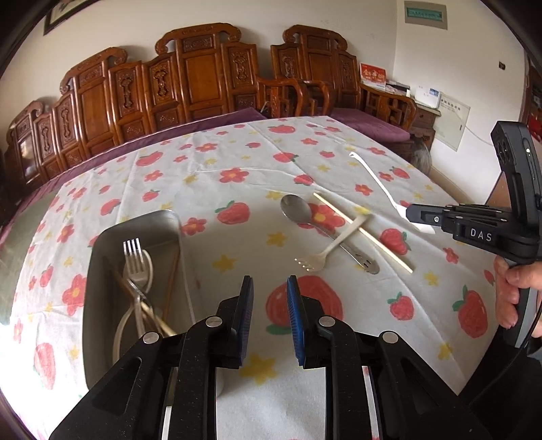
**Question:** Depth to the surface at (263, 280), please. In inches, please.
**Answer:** The camera is 8.8 inches from the surface at (263, 280).

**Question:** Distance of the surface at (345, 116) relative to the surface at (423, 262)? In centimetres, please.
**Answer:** Around 104.5 centimetres.

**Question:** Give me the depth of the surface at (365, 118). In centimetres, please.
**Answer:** Around 103.1 centimetres.

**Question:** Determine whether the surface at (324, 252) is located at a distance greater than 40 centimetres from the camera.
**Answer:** no

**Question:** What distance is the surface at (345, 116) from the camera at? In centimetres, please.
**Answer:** Maybe 99.4 centimetres.

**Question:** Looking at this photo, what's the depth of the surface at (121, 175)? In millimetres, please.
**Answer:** It's about 407 millimetres away.

